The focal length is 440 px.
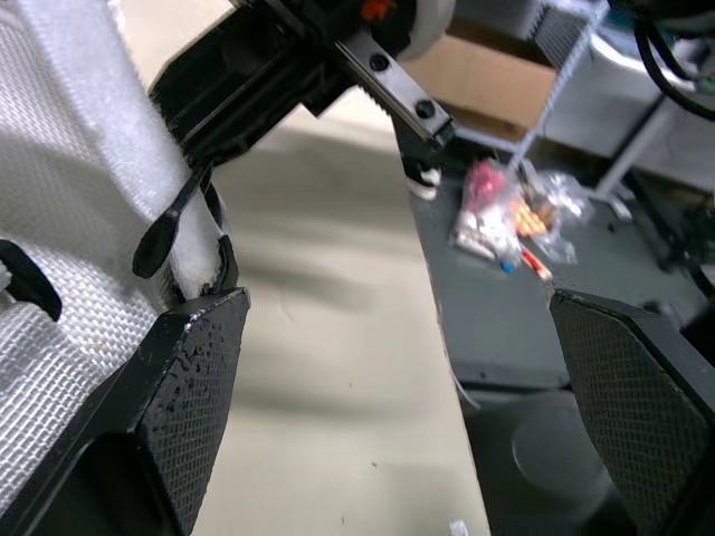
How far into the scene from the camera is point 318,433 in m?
0.129

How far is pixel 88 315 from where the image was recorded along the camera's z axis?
0.269 feet

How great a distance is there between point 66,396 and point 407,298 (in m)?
0.130

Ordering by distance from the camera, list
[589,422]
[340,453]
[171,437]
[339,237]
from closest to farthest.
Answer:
1. [171,437]
2. [589,422]
3. [340,453]
4. [339,237]

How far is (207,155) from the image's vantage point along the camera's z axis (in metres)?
0.120

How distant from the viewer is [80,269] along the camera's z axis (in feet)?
0.277

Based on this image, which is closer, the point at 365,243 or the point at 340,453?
the point at 340,453

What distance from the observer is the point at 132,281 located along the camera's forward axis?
9.0 cm

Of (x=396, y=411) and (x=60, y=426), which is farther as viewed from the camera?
(x=396, y=411)

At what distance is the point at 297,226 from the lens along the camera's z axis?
0.632 feet

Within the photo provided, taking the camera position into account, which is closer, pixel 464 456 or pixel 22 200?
pixel 22 200

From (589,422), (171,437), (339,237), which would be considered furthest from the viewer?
(339,237)

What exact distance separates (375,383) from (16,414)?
0.331 ft

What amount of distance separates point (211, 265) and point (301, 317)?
62 millimetres

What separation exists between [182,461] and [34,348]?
3.3 cm

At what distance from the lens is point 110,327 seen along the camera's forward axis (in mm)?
84

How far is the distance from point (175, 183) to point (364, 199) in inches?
5.34

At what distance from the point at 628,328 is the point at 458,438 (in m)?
0.085

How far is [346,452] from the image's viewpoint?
12.7 cm

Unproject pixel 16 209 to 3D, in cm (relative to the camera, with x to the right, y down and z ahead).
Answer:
(-6.4, -1.1, 8.1)

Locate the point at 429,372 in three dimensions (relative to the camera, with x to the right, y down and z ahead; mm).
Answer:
(25, 38, 160)

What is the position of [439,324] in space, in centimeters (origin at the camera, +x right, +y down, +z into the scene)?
(3.3, 2.3, 18.0)

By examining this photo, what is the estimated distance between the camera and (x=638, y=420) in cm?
6.9
